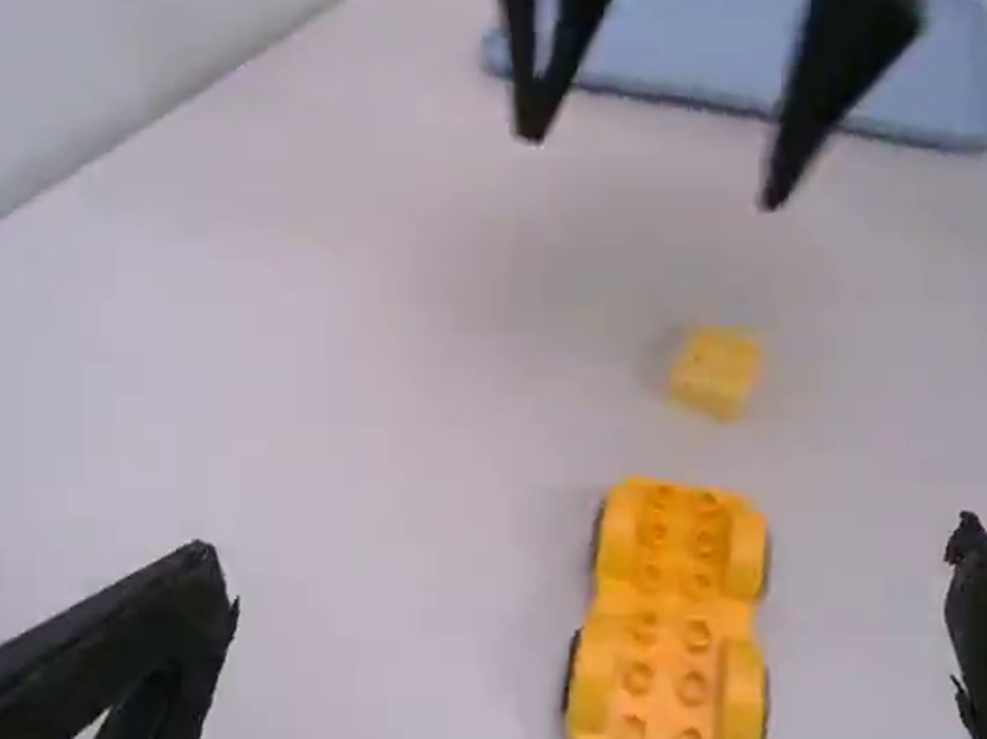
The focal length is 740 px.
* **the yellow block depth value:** 31.7 centimetres
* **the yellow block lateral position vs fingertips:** 5.7 centimetres to the right
